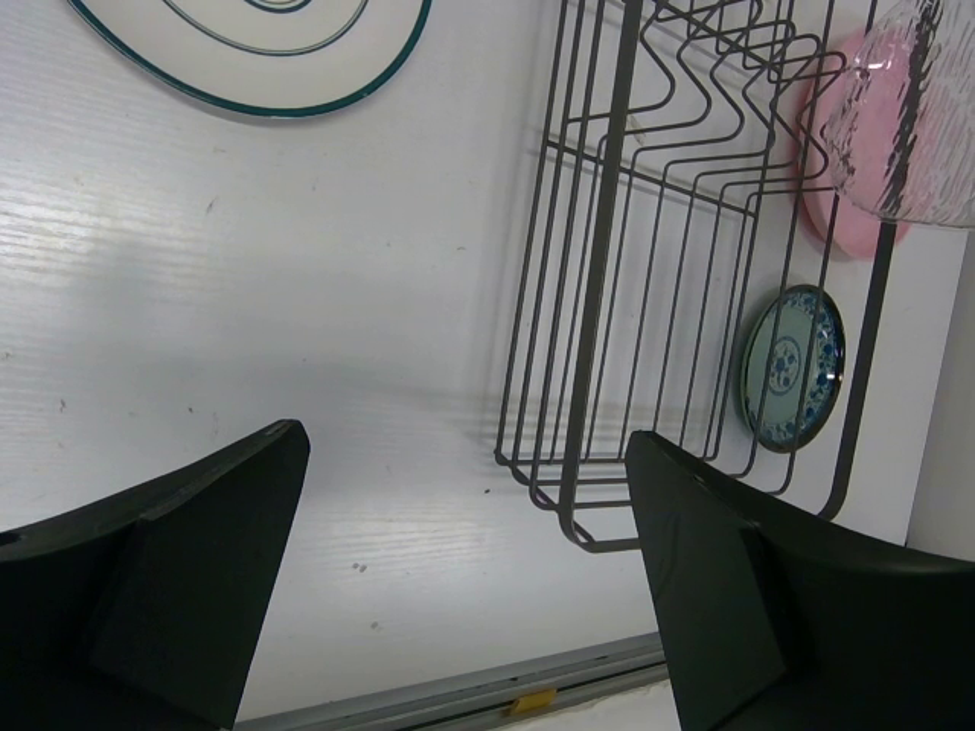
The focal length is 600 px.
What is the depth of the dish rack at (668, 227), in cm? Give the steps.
Real size ~ 24.3 cm
Edge pixels: (525, 246), (883, 297)
Apparent size = sqrt((883 - 525)**2 + (297 - 246)**2) = 362 px
Distance from the camera = focal length * real size / apparent size = 600 * 24.3 / 362 = 40.3 cm
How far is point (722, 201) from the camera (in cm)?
46.1
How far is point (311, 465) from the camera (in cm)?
32.3
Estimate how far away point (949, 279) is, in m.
0.693
